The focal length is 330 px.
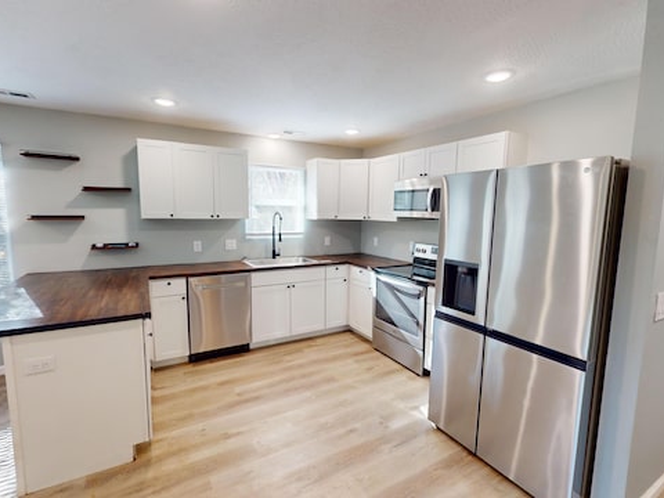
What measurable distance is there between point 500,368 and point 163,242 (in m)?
3.44

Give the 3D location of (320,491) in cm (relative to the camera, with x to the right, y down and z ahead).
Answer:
(-7, 137, 187)

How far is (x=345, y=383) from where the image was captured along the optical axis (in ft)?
9.94

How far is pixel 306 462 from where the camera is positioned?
2.08 meters

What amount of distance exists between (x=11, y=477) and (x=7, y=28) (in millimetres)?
2481

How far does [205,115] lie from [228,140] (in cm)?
68

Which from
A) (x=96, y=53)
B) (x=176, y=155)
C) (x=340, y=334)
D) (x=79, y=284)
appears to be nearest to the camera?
(x=96, y=53)

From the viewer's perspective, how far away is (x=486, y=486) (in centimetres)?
194

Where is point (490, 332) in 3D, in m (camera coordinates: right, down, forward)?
(0.96, 0.51, 2.02)

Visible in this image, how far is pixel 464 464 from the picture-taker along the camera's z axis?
211 cm

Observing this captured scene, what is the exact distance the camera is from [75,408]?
72.9 inches

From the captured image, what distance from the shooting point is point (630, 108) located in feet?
7.52

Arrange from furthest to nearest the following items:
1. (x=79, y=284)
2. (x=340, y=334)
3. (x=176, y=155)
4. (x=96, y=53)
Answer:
(x=340, y=334) > (x=176, y=155) > (x=79, y=284) > (x=96, y=53)

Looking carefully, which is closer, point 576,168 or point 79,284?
point 576,168

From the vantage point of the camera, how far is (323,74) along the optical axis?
2.30 meters

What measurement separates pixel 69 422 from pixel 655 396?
3.12 meters

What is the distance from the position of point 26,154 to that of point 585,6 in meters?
4.16

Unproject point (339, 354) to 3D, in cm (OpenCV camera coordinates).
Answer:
(8, 116, 364)

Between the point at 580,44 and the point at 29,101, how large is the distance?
419 centimetres

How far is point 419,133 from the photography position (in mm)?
3973

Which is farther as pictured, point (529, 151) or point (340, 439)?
point (529, 151)

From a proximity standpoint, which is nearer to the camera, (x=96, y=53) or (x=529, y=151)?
(x=96, y=53)

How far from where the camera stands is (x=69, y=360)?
5.95 ft
